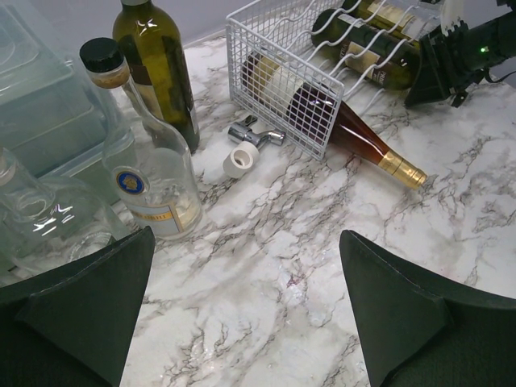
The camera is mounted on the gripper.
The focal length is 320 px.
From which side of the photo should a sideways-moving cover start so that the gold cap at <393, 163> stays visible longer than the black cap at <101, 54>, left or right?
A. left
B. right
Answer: A
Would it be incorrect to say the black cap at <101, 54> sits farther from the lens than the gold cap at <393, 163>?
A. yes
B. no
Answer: A
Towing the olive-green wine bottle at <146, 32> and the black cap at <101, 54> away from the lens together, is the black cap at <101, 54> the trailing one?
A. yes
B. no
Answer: A
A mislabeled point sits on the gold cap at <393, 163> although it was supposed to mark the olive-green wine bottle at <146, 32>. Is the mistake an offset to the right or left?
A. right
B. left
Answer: A
